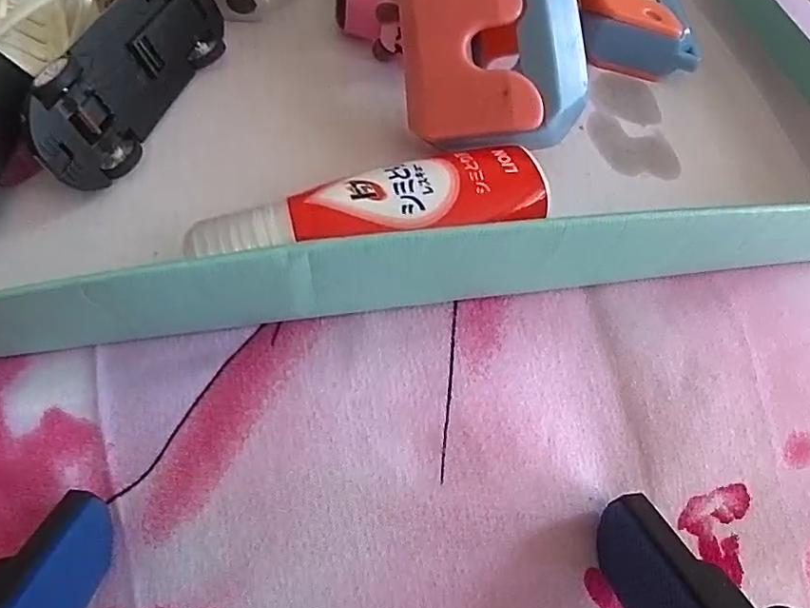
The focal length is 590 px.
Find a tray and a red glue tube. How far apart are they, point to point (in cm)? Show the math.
Tray: pixel (785, 171), depth ~ 13.9 cm
Red glue tube: pixel (479, 185), depth ~ 11.2 cm
Gap across the image ~ 11.0 cm
Depth gap = 13.9 - 11.2 = 2.7 cm
Total distance = sqrt(gap across the image**2 + depth gap**2) = sqrt(11.0**2 + 2.7**2) = 11.3 cm
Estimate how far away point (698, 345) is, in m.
0.118
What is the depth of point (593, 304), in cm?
12.4
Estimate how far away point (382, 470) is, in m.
0.110
